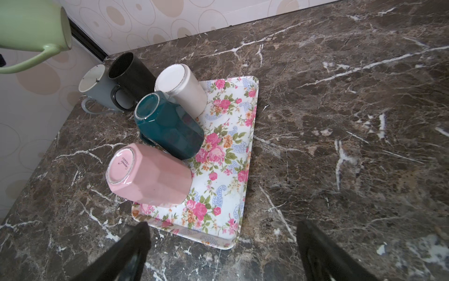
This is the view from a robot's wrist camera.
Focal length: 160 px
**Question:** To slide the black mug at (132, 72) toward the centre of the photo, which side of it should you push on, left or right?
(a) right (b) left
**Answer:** b

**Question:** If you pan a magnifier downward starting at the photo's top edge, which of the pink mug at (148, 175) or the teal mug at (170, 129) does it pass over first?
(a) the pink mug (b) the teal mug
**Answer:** b

